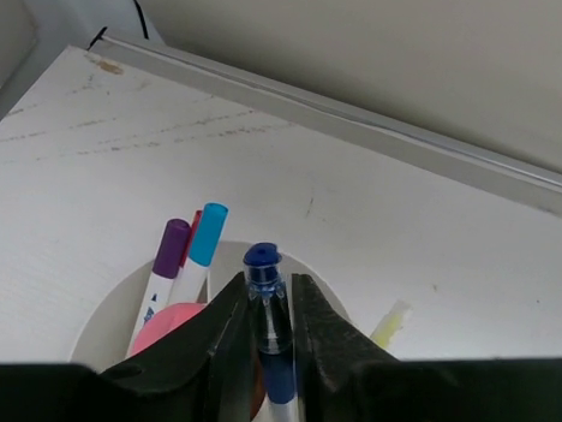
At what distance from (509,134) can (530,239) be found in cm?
8.3

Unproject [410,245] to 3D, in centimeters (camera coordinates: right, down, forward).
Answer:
(9.5, 2.6, 34.2)

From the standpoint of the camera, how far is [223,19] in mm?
436

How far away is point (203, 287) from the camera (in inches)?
9.65

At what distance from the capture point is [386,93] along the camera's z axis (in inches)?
15.58

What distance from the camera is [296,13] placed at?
1.227ft

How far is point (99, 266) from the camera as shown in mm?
356

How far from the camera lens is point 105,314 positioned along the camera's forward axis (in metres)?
0.247

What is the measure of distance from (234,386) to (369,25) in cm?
30.0

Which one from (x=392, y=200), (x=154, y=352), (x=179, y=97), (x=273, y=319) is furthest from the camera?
(x=179, y=97)

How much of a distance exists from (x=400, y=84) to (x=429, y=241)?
0.128m

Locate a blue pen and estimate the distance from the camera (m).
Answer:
(262, 260), 0.122 m

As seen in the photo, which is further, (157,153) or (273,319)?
(157,153)

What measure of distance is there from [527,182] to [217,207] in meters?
0.264

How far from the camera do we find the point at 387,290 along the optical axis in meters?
0.328

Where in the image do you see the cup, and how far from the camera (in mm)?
[102,326], 247 mm

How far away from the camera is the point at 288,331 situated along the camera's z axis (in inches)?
5.05

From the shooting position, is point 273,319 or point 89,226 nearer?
point 273,319

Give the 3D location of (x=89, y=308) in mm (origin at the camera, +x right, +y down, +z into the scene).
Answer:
(-139, 71, 341)
